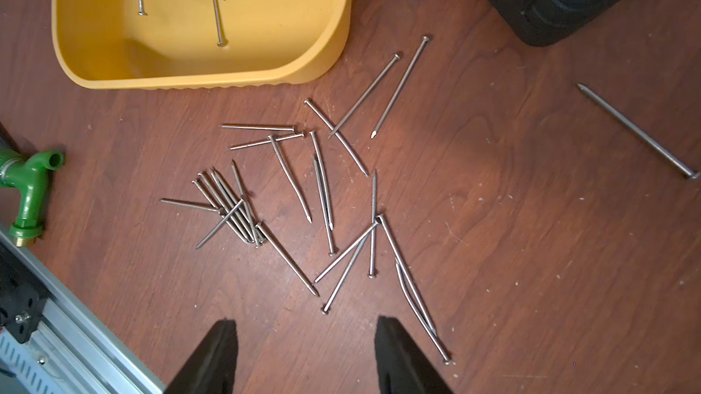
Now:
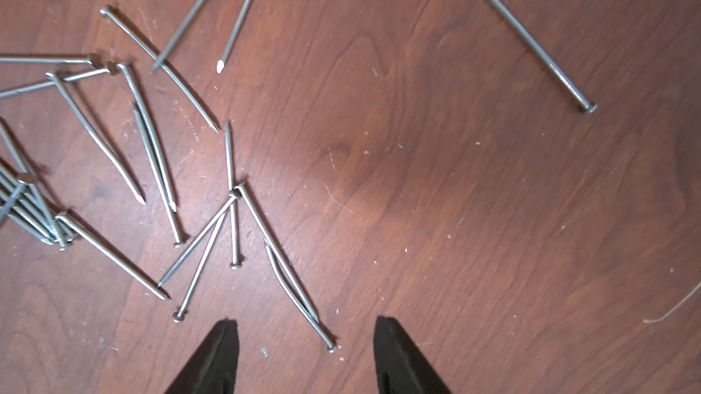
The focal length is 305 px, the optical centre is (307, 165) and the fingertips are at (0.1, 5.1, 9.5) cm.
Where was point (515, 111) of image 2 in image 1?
[617, 175]
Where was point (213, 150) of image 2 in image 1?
[362, 189]
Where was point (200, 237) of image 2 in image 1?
[347, 251]
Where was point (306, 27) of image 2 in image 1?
[435, 110]
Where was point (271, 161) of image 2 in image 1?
[404, 200]
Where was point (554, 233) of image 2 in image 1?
[672, 287]
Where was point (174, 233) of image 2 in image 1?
[329, 246]
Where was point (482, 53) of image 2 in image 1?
[581, 129]
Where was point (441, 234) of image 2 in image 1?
[550, 273]
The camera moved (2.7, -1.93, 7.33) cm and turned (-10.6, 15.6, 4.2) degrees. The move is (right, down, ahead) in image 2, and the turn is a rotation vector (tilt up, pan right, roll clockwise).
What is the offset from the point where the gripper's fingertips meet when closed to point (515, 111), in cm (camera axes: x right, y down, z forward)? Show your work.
Match in image 1: (617, 175)
Lens distortion: small
Corrected for the turn = (617, 175) rotated by (10.6, -15.6, -4.2) degrees = (483, 105)
Parallax in x = 483 - 515 = -32 px
Pixels from centre = 483 - 307 = 176 px
Depth = (focal length * move right - pixels from centre * move ahead) / parallax = (305 * 2.7 - 176 * 7.33) / (-32) = (823.5 - 1290.08) / (-32) = -466.58 / (-32) = 14.6 cm
Right of the camera: about 10.0 cm
Down from the camera: about -2.4 cm
Offset = (right, down, depth) - fingertips = (10.0, -2.4, 14.6) - (0.1, 5.1, 9.5) = (9.9, -7.5, 5.1) cm
Is that point where the fingertips would close? no
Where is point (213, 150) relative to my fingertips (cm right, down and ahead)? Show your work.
Match in image 1: (362, 189)
Lens distortion: small
Corrected for the turn = (362, 189) rotated by (10.6, -15.6, -4.2) degrees = (278, 131)
Parallax in x = 278 - 213 = 65 px
Pixels from centre = 278 - 307 = -29 px
Depth = (focal length * move right - pixels from centre * move ahead) / parallax = (305 * 2.7 - (-29) * 7.33) / 65 = (823.5 - (-212.57)) / 65 = 1036.07 / 65 = 15.9 cm
Right of the camera = (x - centre x) * depth / focal length = (213 - 307) * 15.9 / 305 = -4.9 cm
Down from the camera = (y - centre y) * depth / focal length = (150 - 165) * 15.9 / 305 = -0.8 cm
Offset = (right, down, depth) - fingertips = (-4.9, -0.8, 15.9) - (0.1, 5.1, 9.5) = (-5.0, -5.9, 6.4) cm
Is that point where the fingertips would close? no
